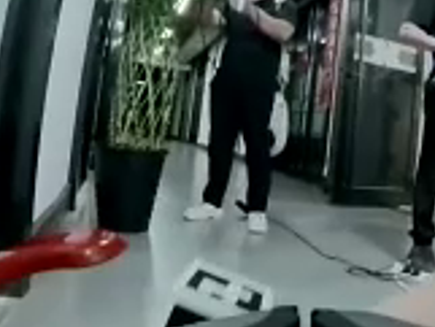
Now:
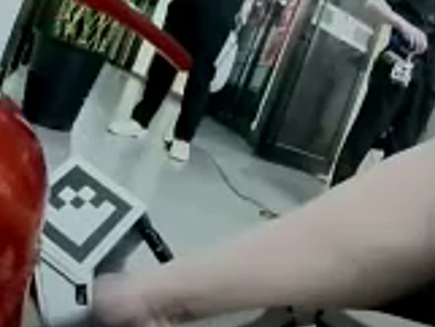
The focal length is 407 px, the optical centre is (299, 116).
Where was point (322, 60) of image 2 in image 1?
[375, 91]
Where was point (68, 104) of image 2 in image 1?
[140, 204]
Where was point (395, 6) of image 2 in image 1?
[430, 29]
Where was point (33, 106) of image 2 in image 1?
[109, 216]
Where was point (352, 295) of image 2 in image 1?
out of view
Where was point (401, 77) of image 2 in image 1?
out of view
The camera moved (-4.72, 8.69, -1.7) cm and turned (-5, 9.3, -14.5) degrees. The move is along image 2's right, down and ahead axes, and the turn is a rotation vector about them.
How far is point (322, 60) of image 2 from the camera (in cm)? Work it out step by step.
In image 1: (375, 91)
Lens distortion: small
Without the rotation = (375, 91) rotated by (5, -9.3, 14.5) degrees = (317, 68)
Shift in y = 68 - 60 = 8 px, too small to triangulate
Depth by eye ≈ 359.6 cm
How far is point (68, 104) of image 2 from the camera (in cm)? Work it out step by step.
In image 1: (140, 204)
Lens distortion: too large to triangulate
Depth by eye ≈ 170.3 cm
